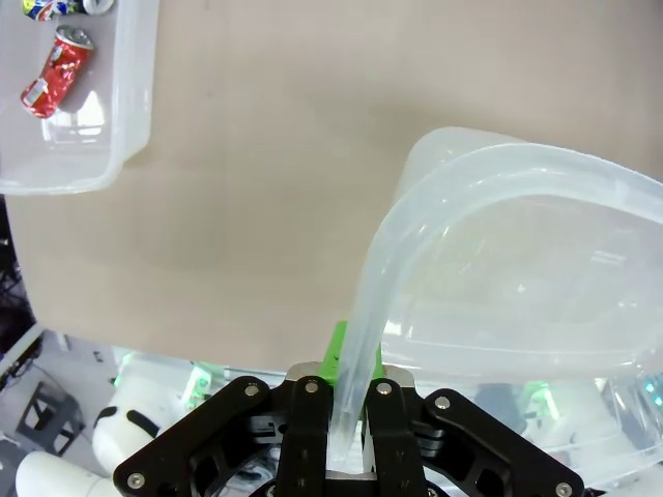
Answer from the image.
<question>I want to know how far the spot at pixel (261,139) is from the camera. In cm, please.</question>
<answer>35.2 cm</answer>
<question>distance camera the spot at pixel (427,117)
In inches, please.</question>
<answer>13.3 in</answer>
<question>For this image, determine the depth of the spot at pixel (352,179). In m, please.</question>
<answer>0.366 m</answer>
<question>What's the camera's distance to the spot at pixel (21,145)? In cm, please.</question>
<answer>35.1 cm</answer>
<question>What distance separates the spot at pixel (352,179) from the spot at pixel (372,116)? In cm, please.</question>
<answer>6.5 cm</answer>
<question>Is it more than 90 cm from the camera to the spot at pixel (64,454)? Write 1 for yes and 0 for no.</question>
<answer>1</answer>
